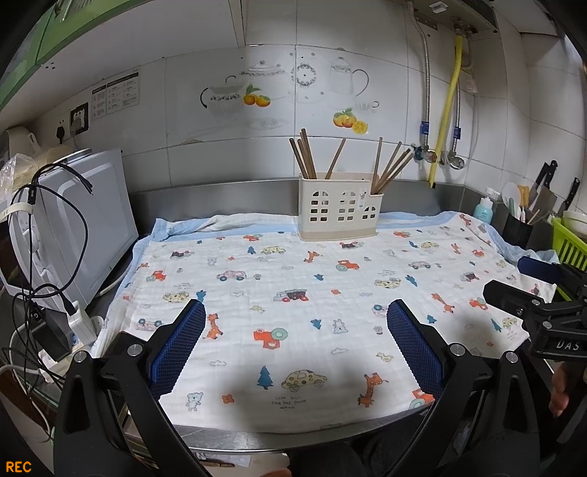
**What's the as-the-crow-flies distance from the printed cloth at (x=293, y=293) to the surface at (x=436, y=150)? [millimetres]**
624 mm

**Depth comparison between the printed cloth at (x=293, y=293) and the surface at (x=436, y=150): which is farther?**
the surface at (x=436, y=150)

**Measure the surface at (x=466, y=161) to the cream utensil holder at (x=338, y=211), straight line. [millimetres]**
598 mm

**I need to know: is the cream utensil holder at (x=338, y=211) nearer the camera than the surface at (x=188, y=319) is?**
no

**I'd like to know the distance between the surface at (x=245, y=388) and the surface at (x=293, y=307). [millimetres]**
146 mm

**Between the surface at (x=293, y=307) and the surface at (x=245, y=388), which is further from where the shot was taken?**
the surface at (x=293, y=307)

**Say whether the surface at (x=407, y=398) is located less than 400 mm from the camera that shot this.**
yes

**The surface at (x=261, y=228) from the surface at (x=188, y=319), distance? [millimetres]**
467 mm

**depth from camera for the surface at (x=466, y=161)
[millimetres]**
623 mm

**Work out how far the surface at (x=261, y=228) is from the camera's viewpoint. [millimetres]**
549 mm

